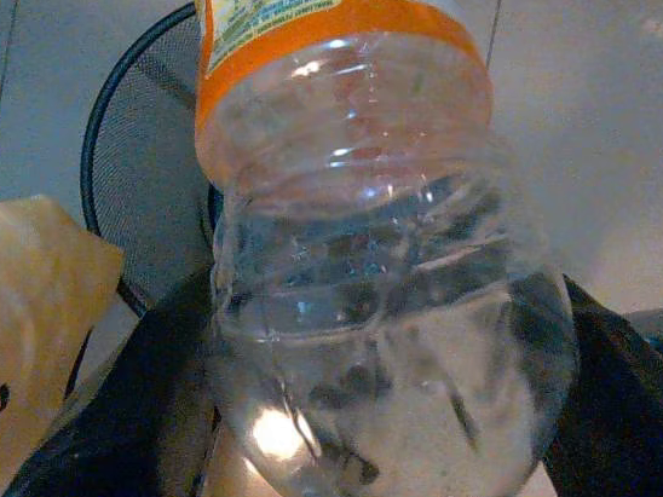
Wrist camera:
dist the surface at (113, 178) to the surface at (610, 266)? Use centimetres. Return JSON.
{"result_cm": 54.6}

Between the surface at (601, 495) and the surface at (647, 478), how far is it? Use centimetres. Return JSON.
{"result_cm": 1.2}

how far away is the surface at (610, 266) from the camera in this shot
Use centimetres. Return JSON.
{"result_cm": 58.4}

